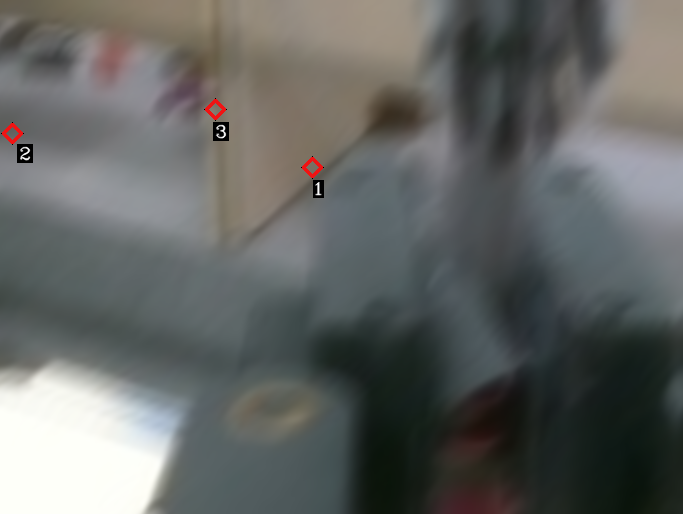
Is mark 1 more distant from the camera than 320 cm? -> no
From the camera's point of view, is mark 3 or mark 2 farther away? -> mark 2
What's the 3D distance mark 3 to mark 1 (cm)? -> 29 cm
